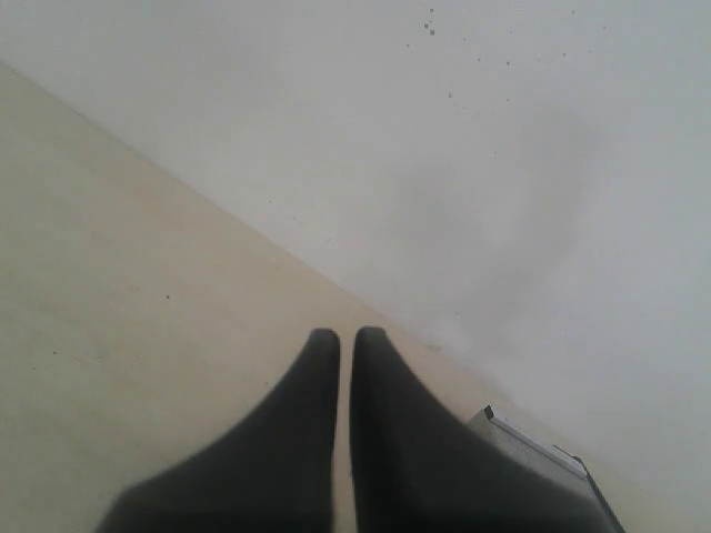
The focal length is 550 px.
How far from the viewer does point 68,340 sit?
14.44 inches

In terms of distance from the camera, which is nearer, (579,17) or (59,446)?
(59,446)

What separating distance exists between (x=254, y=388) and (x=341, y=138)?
294 millimetres

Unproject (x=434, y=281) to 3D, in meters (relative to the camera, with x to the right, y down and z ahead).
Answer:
(0.106, 0.052, 0.710)

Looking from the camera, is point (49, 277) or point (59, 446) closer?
point (59, 446)

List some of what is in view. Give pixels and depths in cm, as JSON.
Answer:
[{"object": "trimmer", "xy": [521, 439], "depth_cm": 64.2}]

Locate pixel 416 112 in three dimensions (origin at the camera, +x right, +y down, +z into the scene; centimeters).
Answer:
(6.9, -14.2, 60.2)

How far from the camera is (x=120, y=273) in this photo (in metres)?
0.453

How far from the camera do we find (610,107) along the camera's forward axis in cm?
60.4

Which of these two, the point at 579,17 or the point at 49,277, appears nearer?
the point at 49,277

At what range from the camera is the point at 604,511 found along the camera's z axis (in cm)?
64.9

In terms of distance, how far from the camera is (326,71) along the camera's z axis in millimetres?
579

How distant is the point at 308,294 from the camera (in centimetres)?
65.1

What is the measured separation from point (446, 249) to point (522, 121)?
177mm

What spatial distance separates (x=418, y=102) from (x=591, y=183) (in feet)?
0.758

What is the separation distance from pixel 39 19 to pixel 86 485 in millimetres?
464

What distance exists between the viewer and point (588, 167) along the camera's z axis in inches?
25.10

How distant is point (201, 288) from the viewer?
0.515 metres
